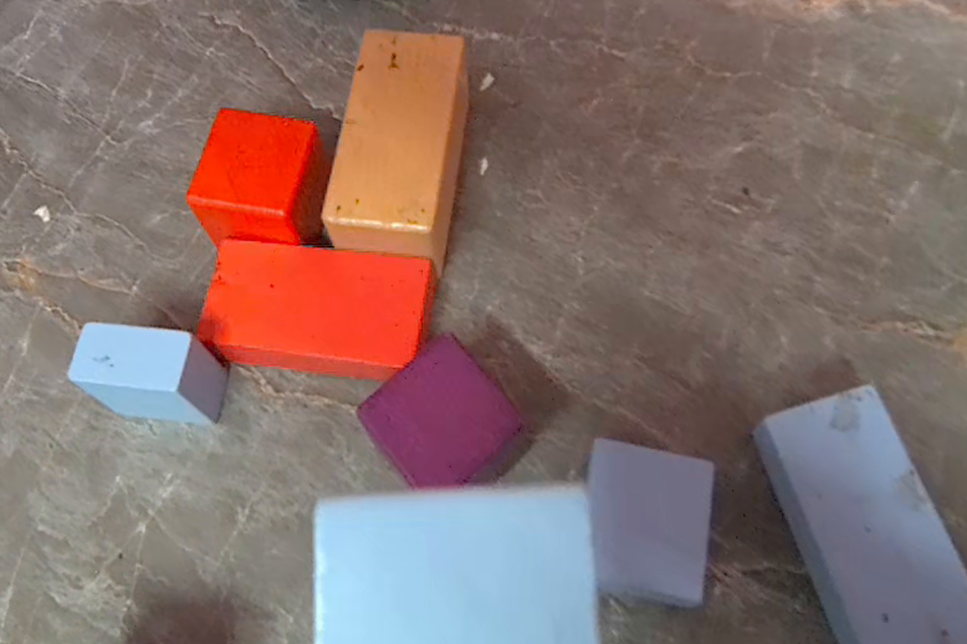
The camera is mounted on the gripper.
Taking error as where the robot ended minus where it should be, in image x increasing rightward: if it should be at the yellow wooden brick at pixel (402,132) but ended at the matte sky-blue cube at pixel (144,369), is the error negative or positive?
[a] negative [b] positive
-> a
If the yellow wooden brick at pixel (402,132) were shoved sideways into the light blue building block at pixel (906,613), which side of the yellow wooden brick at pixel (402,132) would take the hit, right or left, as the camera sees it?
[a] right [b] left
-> a
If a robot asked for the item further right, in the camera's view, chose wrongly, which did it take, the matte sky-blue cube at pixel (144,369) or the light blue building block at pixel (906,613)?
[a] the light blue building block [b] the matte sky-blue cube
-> b
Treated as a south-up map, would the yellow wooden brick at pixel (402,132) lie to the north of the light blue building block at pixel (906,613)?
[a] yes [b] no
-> b
